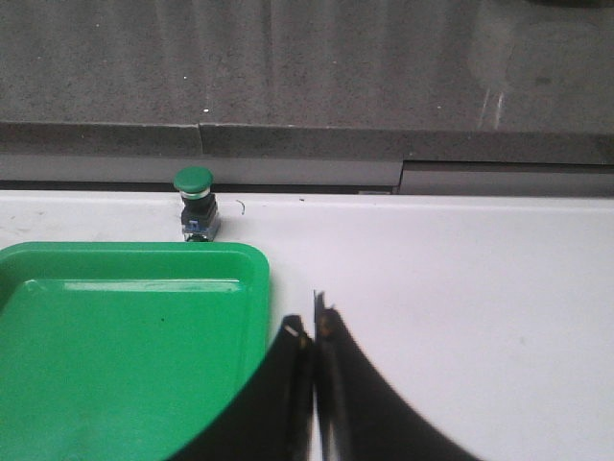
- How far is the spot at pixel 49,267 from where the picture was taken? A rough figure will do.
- 45 centimeters
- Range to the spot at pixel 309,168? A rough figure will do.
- 56 centimeters
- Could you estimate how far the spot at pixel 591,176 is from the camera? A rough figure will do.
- 56 centimeters
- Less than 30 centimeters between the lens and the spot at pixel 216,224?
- No
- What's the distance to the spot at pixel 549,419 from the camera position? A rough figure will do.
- 36 centimeters
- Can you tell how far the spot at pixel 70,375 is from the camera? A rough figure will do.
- 38 centimeters
